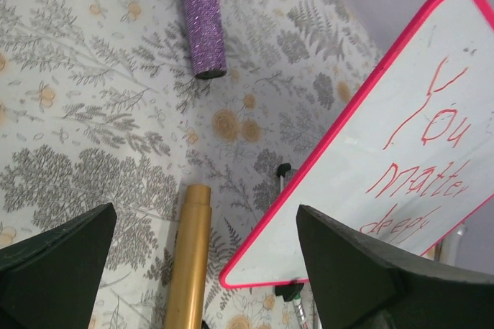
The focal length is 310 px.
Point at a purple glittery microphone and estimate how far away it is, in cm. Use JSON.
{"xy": [203, 17], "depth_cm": 32.6}
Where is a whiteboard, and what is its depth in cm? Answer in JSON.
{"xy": [407, 164], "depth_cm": 29.3}
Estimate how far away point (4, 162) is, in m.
0.233
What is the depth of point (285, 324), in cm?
39.0
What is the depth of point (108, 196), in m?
0.277
